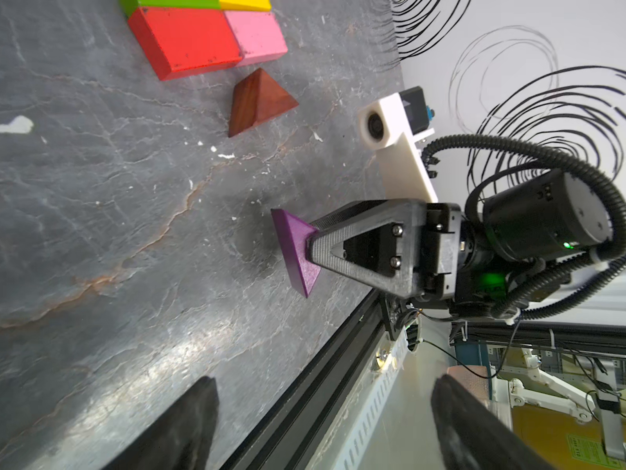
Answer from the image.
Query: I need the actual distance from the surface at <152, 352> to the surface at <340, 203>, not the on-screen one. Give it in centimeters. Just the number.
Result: 22.2
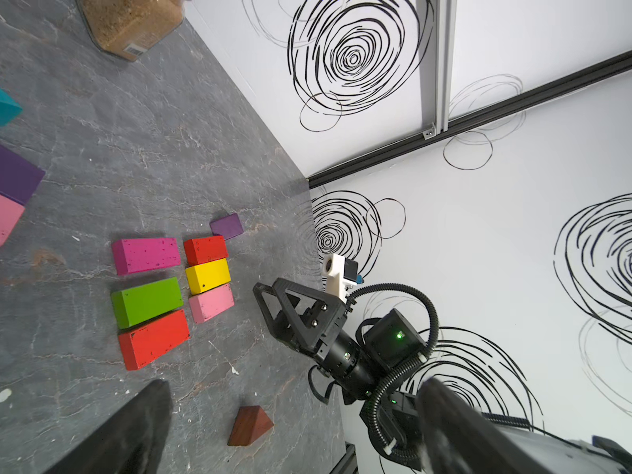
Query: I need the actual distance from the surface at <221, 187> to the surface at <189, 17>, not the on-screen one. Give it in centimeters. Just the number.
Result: 32.4
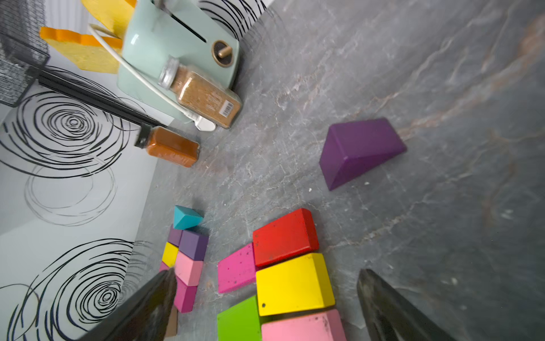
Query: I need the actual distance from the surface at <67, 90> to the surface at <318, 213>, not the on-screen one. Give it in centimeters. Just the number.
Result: 83.2
